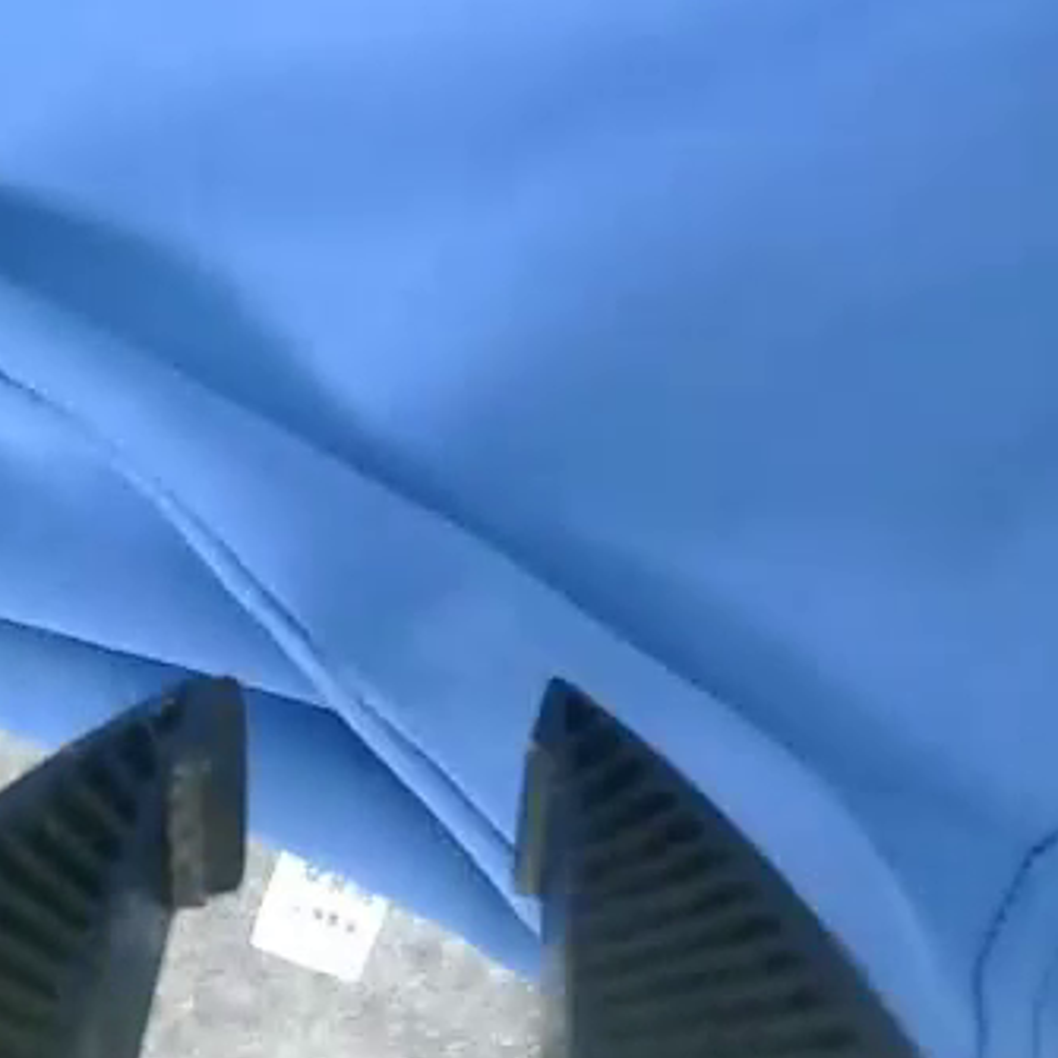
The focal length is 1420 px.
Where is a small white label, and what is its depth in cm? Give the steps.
Location: (323, 920)
Edges: (263, 897), (371, 943)
Apparent size = √((371 − 263)² + (943 − 897)²) = 117 px
Actual size ≈ 1.6 cm
Distance from the camera = focal length × actual size / apparent size = 1420 × 1.6 / 117 = 19.4 cm
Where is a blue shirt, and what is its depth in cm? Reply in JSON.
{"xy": [348, 206], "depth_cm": 14.5}
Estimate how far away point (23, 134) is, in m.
0.143
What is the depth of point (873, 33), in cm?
13.5
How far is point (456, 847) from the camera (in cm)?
17.7
